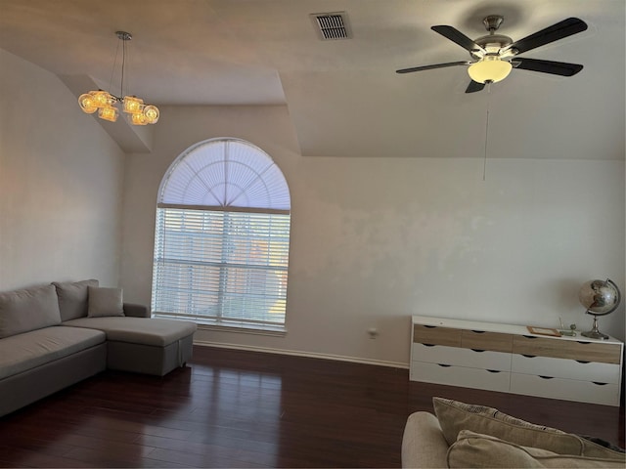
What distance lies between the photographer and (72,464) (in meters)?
2.67

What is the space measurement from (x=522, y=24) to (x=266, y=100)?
291 centimetres

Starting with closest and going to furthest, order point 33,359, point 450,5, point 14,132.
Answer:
point 450,5
point 33,359
point 14,132

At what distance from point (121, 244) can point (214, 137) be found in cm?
193

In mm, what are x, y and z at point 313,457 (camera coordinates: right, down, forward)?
(3, 1522, 2900)

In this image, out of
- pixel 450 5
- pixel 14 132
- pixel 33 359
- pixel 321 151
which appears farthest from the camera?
pixel 321 151

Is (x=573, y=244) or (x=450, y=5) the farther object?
(x=573, y=244)

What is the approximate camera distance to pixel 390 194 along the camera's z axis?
16.6 feet

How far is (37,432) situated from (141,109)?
2548 millimetres

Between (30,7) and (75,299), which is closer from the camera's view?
(30,7)

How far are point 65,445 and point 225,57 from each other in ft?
10.7

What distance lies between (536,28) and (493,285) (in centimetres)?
278

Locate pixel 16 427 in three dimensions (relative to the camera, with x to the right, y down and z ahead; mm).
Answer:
(-2145, 1396, 3078)

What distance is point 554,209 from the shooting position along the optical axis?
15.4 ft

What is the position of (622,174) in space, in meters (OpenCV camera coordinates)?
(3.32, -0.64, 4.57)

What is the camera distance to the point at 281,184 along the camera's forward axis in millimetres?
5410

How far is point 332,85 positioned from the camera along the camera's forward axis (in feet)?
13.5

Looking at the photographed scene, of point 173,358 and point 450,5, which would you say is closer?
point 450,5

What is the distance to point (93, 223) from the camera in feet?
17.2

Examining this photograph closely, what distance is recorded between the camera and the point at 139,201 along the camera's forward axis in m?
5.71

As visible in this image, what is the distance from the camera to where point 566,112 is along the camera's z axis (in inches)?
160

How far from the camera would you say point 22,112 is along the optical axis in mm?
4152

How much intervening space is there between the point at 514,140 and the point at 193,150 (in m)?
3.91
